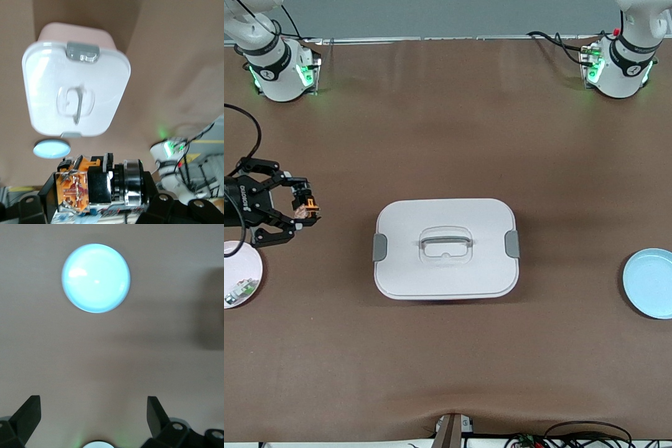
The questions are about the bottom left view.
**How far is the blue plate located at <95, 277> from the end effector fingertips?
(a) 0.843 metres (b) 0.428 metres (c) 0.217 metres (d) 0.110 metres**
b

